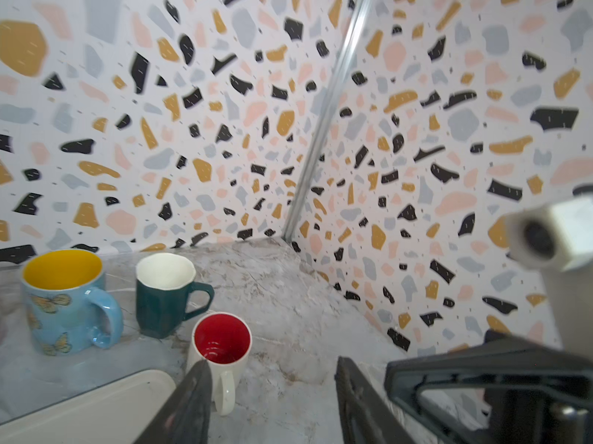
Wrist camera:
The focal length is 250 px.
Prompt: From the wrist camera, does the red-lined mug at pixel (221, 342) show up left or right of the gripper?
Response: Left.

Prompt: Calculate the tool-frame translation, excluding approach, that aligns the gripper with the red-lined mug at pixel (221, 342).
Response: Left by 8.1 centimeters, down by 23.0 centimeters.

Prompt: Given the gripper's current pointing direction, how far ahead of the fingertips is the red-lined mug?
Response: 21.7 centimeters.

